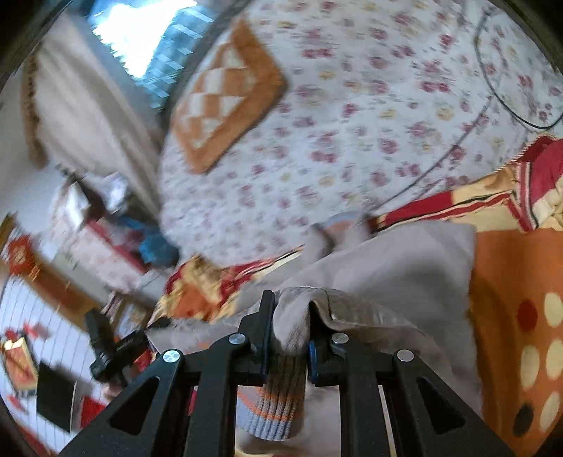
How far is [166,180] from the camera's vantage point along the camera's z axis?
28.57 inches

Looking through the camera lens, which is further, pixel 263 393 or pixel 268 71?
pixel 268 71

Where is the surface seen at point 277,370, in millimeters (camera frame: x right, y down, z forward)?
(-3, 52, 76)

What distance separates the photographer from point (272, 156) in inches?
18.39

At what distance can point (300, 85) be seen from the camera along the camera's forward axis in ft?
1.124

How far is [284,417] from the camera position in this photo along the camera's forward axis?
0.064m

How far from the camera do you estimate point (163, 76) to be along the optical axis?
25.20 inches

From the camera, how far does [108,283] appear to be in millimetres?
1371

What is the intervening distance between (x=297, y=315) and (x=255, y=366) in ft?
0.091

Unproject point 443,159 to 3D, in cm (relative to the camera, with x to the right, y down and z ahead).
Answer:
(25.2, -12.9, 26.0)

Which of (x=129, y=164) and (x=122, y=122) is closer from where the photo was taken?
(x=122, y=122)

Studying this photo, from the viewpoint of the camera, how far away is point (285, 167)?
45.9 cm

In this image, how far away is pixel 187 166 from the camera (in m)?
0.620

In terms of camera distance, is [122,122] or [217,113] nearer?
[217,113]

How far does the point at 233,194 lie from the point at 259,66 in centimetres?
35.4

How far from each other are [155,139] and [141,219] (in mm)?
711

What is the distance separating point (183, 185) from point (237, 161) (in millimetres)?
288
